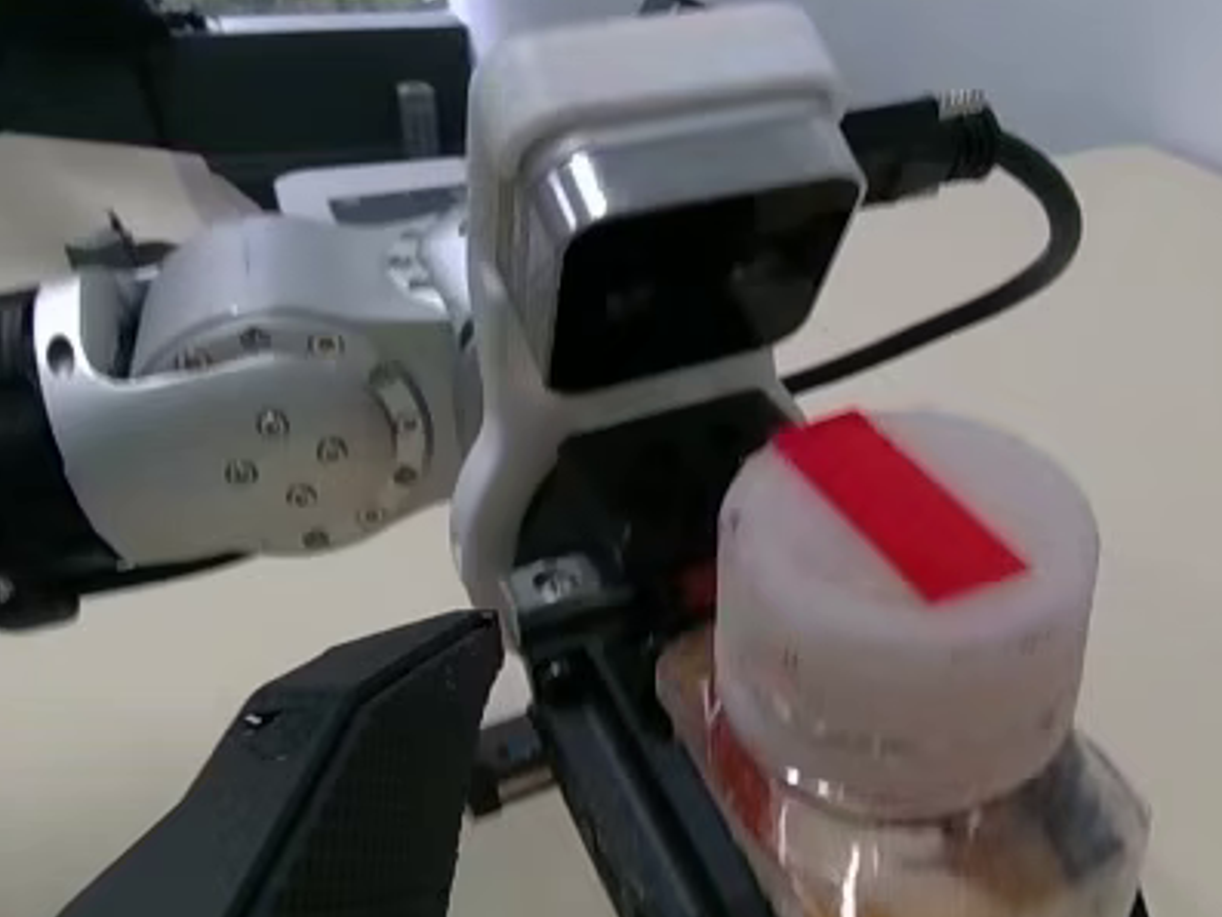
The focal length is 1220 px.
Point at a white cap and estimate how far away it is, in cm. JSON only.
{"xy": [900, 561], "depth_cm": 12.3}
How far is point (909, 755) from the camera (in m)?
0.12
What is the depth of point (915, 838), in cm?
13.2
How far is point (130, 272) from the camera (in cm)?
25.3
